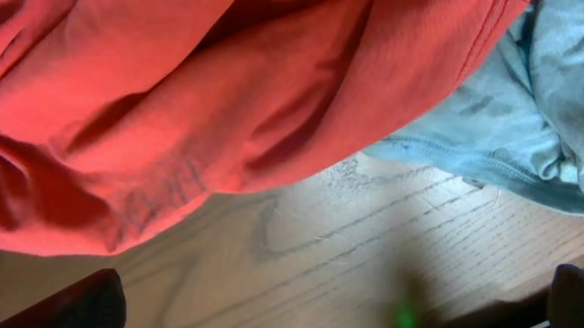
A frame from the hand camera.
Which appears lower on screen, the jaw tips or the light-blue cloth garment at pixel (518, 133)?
the jaw tips

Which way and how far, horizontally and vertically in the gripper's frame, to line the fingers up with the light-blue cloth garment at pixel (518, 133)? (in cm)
right 11.3 cm and down 3.2 cm

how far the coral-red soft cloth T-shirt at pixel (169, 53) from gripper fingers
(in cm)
17.5 cm

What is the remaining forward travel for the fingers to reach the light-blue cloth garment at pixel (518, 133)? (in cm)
17.2 cm

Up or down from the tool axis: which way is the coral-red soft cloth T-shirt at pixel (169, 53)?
up

